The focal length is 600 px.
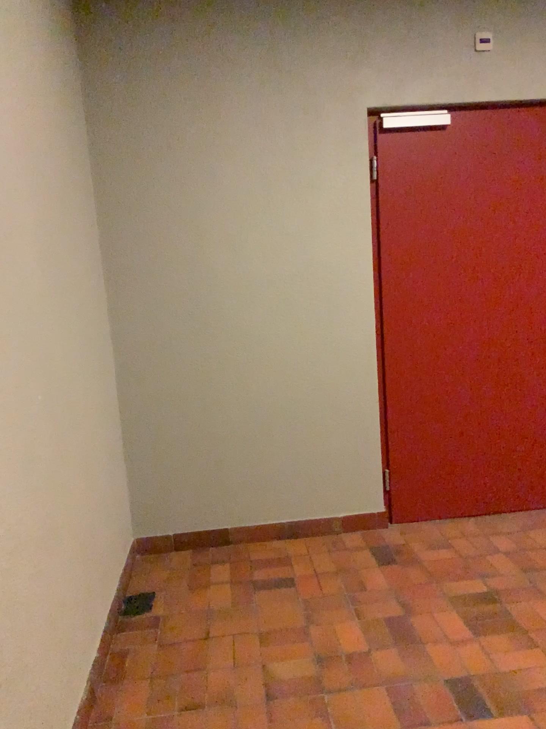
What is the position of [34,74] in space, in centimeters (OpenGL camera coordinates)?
(-81, 96, -205)

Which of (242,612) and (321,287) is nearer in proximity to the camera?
(242,612)

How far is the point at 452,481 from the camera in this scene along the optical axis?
3.34m

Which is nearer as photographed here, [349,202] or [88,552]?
[88,552]

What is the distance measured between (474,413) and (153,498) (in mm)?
1787

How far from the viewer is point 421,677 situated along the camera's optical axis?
2.08 m

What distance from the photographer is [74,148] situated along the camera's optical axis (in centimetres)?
255

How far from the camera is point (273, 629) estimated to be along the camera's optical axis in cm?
242

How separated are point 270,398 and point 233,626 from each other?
113cm

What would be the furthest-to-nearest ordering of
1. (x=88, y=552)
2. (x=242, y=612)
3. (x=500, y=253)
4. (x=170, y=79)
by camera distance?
1. (x=500, y=253)
2. (x=170, y=79)
3. (x=242, y=612)
4. (x=88, y=552)

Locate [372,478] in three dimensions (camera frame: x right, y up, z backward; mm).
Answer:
(545, -658, -3264)

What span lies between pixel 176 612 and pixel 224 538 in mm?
668

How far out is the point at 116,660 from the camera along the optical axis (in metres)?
2.27

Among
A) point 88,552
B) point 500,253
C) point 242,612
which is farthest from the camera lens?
point 500,253

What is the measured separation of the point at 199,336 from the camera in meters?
3.07

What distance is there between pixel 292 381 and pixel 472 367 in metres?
0.98

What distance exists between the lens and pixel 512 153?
3.11m

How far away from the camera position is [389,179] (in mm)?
3076

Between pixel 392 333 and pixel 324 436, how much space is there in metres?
0.65

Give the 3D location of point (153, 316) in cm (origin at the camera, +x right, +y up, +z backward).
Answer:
(-60, 20, -304)

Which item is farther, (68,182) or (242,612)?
(242,612)

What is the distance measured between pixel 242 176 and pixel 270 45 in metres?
0.63

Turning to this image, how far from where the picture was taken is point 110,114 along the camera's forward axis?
288cm
